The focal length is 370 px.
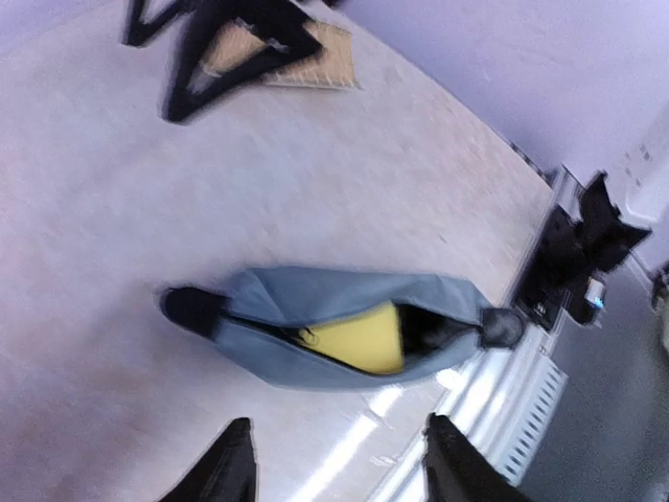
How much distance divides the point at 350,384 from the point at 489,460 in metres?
0.207

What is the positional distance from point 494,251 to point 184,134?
36.5 cm

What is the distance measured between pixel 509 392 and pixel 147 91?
1.662 ft

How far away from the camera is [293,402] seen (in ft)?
0.900

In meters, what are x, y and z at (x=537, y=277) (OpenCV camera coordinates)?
(0.241, 0.031, 0.395)

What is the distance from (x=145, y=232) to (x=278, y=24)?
8.49 inches

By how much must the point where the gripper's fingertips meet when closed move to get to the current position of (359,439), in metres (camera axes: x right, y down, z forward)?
(0.018, 0.103, 0.182)

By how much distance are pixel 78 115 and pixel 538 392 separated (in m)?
0.583

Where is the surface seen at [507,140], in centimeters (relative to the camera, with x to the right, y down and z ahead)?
(30.2, -19.5, 58.2)

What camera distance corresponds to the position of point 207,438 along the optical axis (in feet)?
0.795

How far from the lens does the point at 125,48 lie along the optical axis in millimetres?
367

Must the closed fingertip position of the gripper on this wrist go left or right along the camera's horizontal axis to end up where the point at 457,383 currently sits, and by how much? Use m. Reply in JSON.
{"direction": "right", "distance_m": 0.114}

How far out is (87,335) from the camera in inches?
9.54

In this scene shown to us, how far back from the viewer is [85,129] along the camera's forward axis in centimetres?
31.0

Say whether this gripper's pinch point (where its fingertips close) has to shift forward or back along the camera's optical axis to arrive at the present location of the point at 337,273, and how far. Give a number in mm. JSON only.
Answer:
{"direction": "forward", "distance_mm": 135}

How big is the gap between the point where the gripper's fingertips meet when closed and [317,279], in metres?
0.133

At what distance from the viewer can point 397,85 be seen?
47.8cm

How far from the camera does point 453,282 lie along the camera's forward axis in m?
0.244

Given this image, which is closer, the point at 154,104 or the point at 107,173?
the point at 107,173

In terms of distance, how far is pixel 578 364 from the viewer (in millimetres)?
375

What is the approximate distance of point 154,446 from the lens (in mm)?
227

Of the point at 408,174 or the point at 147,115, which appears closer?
the point at 147,115

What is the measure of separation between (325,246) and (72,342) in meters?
0.238

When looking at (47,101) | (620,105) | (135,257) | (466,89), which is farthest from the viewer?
(466,89)

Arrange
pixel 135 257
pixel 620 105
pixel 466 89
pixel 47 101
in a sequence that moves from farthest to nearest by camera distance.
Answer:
pixel 466 89
pixel 620 105
pixel 47 101
pixel 135 257

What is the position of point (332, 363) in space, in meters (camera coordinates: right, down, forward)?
(-0.002, 0.062, 0.199)

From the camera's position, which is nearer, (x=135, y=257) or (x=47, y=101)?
(x=135, y=257)
